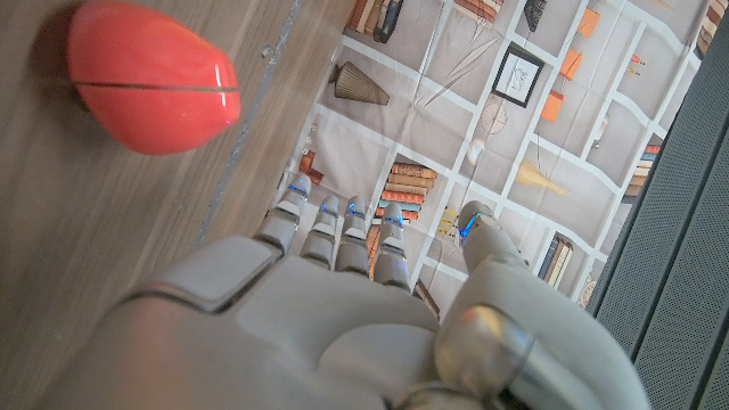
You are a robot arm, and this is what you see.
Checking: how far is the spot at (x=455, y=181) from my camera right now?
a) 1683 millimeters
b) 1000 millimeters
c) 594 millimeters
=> c)
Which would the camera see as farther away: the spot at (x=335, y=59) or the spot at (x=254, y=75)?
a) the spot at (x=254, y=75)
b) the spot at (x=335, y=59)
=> b)
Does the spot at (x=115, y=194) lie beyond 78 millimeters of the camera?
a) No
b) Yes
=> b)
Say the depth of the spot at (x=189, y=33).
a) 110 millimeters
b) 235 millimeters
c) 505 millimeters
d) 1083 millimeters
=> a)
